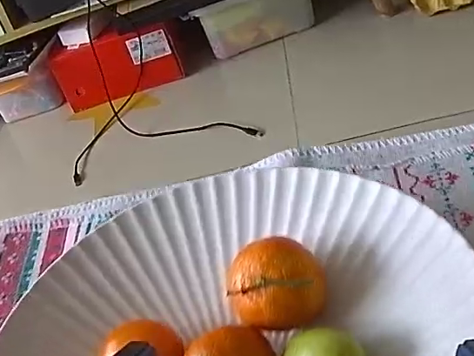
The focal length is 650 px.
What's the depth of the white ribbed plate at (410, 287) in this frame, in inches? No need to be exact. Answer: 10 inches
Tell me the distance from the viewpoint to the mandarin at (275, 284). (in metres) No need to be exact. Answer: 0.24 metres
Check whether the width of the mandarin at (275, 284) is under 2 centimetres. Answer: No
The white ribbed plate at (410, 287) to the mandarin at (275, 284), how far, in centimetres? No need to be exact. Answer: 5 centimetres
